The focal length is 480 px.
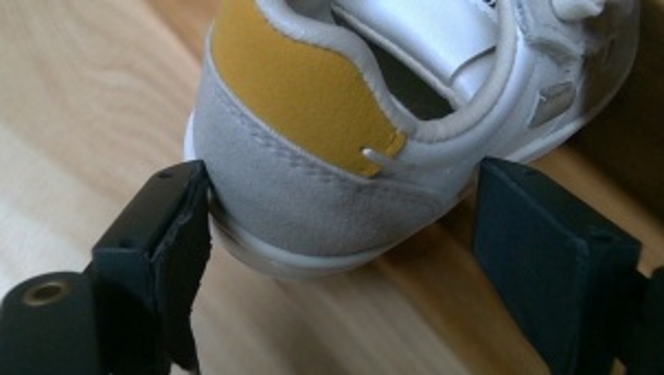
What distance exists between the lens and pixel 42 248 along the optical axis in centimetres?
12.9

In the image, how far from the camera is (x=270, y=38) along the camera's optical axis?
78 mm

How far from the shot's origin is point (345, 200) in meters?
0.086

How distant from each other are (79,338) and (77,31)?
139 millimetres

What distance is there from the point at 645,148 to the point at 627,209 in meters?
0.027

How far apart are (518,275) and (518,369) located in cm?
6.4

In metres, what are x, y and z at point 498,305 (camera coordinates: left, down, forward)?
(-0.048, 0.034, 0.142)

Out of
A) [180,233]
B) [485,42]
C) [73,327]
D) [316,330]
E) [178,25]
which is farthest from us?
[178,25]

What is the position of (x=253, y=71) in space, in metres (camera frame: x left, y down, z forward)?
(0.014, -0.020, 0.080)

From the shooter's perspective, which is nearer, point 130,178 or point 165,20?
point 130,178

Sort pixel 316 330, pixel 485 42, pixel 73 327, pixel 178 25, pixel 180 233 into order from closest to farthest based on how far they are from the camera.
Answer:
pixel 73 327 < pixel 180 233 < pixel 485 42 < pixel 316 330 < pixel 178 25

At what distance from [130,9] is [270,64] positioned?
0.377 ft

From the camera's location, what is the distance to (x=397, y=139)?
8.2 centimetres

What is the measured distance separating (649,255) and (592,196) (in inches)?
0.93

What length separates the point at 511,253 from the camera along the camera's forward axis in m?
0.087

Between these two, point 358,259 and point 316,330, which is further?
point 316,330

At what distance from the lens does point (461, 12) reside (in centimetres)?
10.0

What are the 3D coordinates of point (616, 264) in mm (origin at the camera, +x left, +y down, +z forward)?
(-40, 11, 70)

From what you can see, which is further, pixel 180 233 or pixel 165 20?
pixel 165 20

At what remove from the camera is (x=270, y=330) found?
13.0cm

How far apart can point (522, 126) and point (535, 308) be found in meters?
0.040

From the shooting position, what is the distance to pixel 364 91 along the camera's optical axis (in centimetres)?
7.8

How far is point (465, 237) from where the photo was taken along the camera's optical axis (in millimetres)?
148
